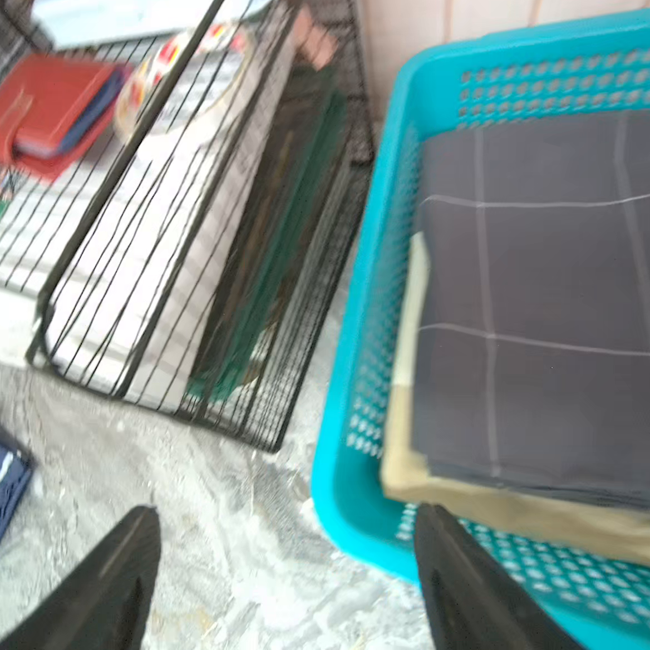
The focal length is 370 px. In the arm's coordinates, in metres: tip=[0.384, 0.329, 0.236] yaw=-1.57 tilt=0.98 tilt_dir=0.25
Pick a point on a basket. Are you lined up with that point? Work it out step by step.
Basket: pixel (362, 306)
Going straight down, the gripper lands at: (378, 521)
Error right in the picture ≈ 0.003 m
Error up in the picture ≈ 0.112 m
Picture right, in the arm's axes = (cos(yaw), sin(yaw)) = (cos(-1.57), sin(-1.57)) = (0.001, -1.000)
Picture up, in the arm's axes = (-sin(yaw), cos(yaw)) = (1.000, 0.001)
Move = error right × picture right + error up × picture up = 0.003 × (0.001, -1.000) + 0.112 × (1.000, 0.001) = (0.112, -0.003) m
Goal = tip + move = (0.384, 0.329) + (0.112, -0.003) = (0.496, 0.326) m
Length of the move = √(0.112² + (-0.003)²) = 0.112 m
Lined up (within 0.02 m)? 0.112 ≥ 0.02, so no
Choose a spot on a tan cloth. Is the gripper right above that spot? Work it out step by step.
Tan cloth: pixel (529, 519)
Going straight down, the gripper lands at: (378, 521)
Error right in the picture ≈ 0.079 m
Error up in the picture ≈ 0.001 m
Picture right, in the arm's axes = (cos(yaw), sin(yaw)) = (cos(-1.57), sin(-1.57)) = (0.001, -1.000)
Picture up, in the arm's axes = (-sin(yaw), cos(yaw)) = (1.000, 0.001)
Move = error right × picture right + error up × picture up = 0.079 × (0.001, -1.000) + 0.001 × (1.000, 0.001) = (0.001, -0.079) m
Goal = tip + move = (0.384, 0.329) + (0.001, -0.079) = (0.385, 0.250) m
Length of the move = √(0.001² + (-0.079)²) = 0.079 m
Lined up (within 0.02 m)? 0.079 ≥ 0.02, so no
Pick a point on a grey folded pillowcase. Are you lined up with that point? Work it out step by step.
Grey folded pillowcase: pixel (586, 301)
Going straight down, the gripper lands at: (378, 521)
Error right in the picture ≈ 0.135 m
Error up in the picture ≈ 0.114 m
Picture right, in the arm's axes = (cos(yaw), sin(yaw)) = (cos(-1.57), sin(-1.57)) = (0.001, -1.000)
Picture up, in the arm's axes = (-sin(yaw), cos(yaw)) = (1.000, 0.001)
Move = error right × picture right + error up × picture up = 0.135 × (0.001, -1.000) + 0.114 × (1.000, 0.001) = (0.114, -0.135) m
Goal = tip + move = (0.384, 0.329) + (0.114, -0.135) = (0.498, 0.194) m
Length of the move = √(0.114² + (-0.135)²) = 0.177 m
Lined up (within 0.02 m)? 0.177 ≥ 0.02, so no
